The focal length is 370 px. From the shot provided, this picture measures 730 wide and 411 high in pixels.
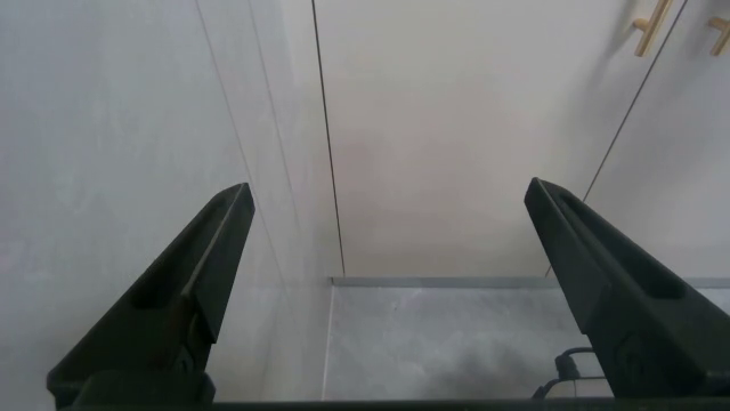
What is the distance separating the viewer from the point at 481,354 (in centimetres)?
75.0

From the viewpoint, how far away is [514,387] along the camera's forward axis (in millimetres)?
702

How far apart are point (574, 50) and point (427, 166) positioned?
0.277 meters

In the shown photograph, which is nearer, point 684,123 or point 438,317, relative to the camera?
point 684,123

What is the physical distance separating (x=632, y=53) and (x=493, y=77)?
19.1 centimetres

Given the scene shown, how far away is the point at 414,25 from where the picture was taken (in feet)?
1.634

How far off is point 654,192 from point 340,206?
0.610m

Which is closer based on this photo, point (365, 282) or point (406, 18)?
point (406, 18)

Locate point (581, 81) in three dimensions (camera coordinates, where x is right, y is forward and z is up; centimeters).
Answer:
(32.6, 55.2, 19.5)

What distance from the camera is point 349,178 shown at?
68.8 centimetres

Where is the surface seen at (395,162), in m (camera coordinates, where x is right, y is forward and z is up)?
(0.056, 0.663, 0.087)

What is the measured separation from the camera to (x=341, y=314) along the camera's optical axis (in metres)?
0.814

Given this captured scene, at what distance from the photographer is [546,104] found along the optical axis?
1.903 ft

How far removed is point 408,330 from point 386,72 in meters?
0.521

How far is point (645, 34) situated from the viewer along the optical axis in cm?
47.4

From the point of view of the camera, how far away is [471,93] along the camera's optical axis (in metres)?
0.568

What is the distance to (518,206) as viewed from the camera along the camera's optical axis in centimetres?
71.5

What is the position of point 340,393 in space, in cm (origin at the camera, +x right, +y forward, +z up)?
(-4.4, 70.0, -34.3)

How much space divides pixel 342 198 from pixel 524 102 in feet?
1.160

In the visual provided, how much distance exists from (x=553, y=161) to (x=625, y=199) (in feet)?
0.677

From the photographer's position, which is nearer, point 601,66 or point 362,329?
point 601,66
